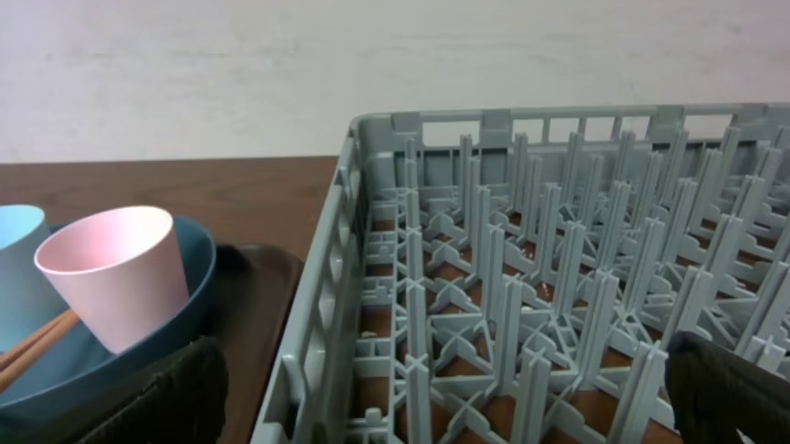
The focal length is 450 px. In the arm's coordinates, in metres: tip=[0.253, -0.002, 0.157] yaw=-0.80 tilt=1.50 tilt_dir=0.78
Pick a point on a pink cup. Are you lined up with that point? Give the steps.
Pink cup: pixel (130, 272)
Spot straight below the gripper: below the image
Error right in the image: about -0.187 m
Error up in the image: about 0.146 m
Image right, in the arm's axes = (cos(yaw), sin(yaw)) = (cos(-0.80), sin(-0.80)) = (0.697, -0.717)
Image up, in the arm's axes = (-sin(yaw), cos(yaw)) = (0.717, 0.697)
Move = error right * image right + error up * image up = -0.187 * (0.697, -0.717) + 0.146 * (0.717, 0.697) = (-0.026, 0.236) m
Goal = tip + move = (0.253, -0.002) + (-0.026, 0.236) = (0.227, 0.234) m
Distance to move = sqrt((-0.026)^2 + 0.236^2) = 0.237 m
Lined up (within 0.02 m)? 0.237 >= 0.02, so no
